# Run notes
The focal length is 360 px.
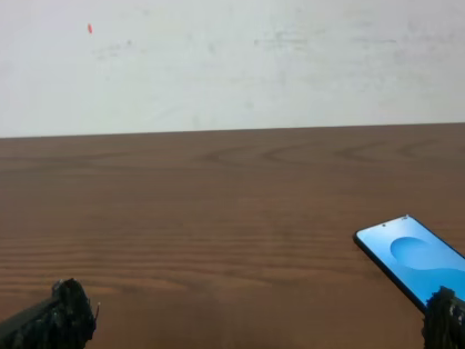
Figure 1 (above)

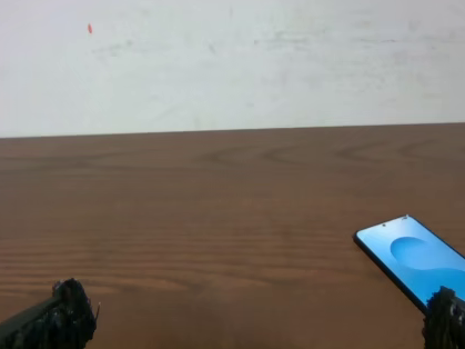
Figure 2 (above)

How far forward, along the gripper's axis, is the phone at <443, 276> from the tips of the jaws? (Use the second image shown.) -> The phone at <443, 276>: 7.0 inches.
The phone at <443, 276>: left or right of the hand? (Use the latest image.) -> Right, as far as I can tell.
